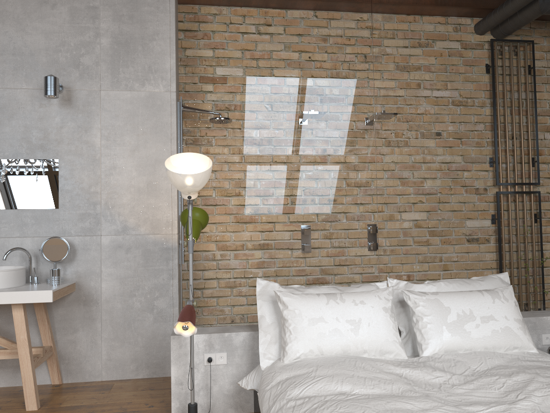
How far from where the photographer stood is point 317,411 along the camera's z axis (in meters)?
1.94

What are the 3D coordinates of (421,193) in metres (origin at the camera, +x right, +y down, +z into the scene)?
(1.04, -0.09, 3.39)

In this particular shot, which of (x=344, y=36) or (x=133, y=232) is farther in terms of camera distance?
(x=133, y=232)

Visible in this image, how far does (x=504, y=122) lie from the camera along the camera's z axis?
3502mm

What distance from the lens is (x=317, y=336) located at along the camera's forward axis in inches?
102

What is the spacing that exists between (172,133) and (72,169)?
103cm

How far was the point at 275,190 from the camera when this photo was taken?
3236 millimetres

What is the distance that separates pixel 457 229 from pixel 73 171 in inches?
114

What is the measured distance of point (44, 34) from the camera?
3672 millimetres

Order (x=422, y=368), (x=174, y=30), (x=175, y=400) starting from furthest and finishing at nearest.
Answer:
(x=174, y=30) > (x=175, y=400) > (x=422, y=368)

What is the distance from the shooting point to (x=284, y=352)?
8.52 ft

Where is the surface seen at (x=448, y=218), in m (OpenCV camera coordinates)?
(1.24, 0.08, 3.41)

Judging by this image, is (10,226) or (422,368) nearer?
(422,368)

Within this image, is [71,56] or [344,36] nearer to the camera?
[344,36]

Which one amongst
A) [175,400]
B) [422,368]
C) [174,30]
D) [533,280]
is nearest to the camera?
[422,368]

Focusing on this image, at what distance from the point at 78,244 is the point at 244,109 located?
1.66 m

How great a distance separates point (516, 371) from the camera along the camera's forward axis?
2.32 m

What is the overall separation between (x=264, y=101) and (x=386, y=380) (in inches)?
75.9

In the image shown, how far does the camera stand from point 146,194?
12.2 feet

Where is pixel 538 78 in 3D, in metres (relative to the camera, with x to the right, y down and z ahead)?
(1.97, -0.96, 3.56)

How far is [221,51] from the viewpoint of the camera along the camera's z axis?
323 centimetres

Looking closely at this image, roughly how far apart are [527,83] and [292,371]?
2.74 m

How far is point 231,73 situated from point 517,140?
7.02 ft
